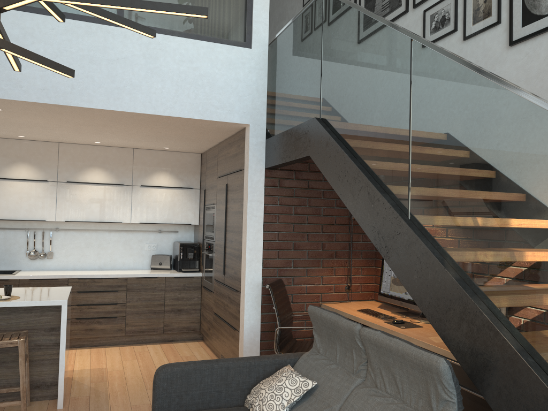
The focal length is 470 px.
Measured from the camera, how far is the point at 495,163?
1.91 meters

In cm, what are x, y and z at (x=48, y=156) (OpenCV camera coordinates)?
(-268, -58, 563)

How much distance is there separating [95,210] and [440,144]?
466 cm

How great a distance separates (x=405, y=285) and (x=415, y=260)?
15 cm

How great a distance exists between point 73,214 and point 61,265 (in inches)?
28.6

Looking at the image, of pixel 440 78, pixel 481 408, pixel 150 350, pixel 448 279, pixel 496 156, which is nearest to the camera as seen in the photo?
pixel 496 156

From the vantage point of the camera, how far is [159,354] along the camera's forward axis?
210 inches

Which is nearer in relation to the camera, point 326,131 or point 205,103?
point 326,131

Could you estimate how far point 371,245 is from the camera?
4771 millimetres

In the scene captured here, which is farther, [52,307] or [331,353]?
[52,307]

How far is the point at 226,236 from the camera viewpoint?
4.95m

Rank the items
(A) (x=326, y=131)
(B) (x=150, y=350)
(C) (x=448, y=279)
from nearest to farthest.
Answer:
(C) (x=448, y=279), (A) (x=326, y=131), (B) (x=150, y=350)

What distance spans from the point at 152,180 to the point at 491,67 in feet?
13.6

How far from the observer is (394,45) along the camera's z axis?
2.60 metres

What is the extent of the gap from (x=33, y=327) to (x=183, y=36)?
276 centimetres

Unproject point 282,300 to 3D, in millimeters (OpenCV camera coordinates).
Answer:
(72, 825, 4121)

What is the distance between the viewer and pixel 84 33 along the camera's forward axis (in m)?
3.86

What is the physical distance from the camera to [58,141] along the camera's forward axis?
558 cm

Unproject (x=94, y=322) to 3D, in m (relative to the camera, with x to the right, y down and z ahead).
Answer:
(-2.09, 1.37, 5.52)

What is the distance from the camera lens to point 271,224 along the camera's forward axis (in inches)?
173

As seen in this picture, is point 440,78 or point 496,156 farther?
point 440,78

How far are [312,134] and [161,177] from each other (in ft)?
10.4

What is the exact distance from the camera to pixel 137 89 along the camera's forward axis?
4.00 metres
